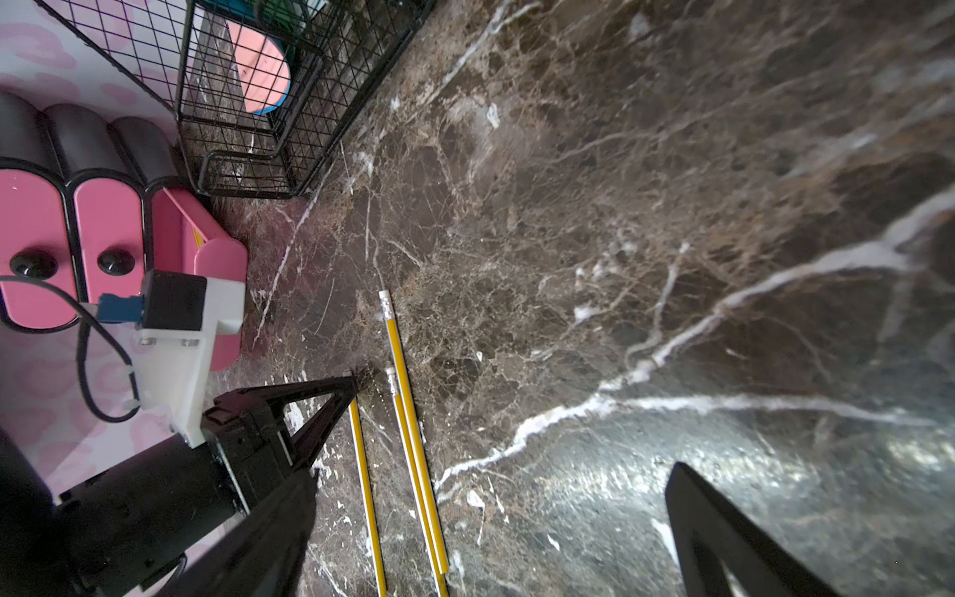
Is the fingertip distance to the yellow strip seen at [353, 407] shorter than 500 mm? Yes
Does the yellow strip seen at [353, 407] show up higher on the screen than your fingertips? Yes
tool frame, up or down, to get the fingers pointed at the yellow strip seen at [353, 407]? Down
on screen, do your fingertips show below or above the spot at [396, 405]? Below
